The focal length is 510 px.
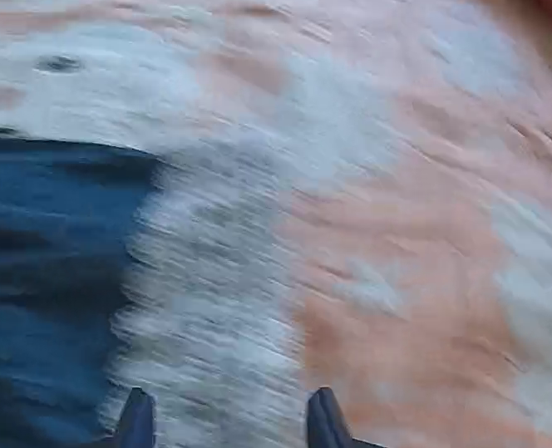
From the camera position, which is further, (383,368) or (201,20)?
(201,20)

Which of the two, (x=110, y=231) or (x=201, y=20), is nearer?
(x=110, y=231)

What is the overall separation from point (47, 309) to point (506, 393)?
0.207 m

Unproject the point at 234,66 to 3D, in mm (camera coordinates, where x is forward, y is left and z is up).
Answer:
(403, 31, 128)

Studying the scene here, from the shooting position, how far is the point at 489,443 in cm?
17.7

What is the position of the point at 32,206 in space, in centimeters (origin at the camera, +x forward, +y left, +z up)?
(25.8, 13.2, 1.2)

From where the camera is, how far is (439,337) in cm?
21.4

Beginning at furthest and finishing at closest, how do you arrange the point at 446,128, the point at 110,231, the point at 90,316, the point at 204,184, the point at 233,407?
1. the point at 446,128
2. the point at 204,184
3. the point at 110,231
4. the point at 90,316
5. the point at 233,407

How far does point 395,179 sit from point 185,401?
18.2 cm

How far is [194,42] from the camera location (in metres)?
0.432

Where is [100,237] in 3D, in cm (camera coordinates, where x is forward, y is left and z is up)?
(24.5, 8.7, -0.6)

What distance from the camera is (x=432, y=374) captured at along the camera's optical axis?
0.199 m

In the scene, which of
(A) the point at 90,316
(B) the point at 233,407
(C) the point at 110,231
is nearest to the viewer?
(B) the point at 233,407

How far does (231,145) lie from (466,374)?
197mm

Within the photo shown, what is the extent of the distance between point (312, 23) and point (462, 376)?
1.229 ft

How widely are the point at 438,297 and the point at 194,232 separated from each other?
122mm

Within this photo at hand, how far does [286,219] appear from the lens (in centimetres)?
26.9

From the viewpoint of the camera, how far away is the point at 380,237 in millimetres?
261

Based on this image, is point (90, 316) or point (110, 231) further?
point (110, 231)

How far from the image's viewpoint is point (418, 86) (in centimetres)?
39.1

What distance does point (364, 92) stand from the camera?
376 millimetres

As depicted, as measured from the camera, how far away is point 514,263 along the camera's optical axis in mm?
248

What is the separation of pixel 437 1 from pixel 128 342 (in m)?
0.526
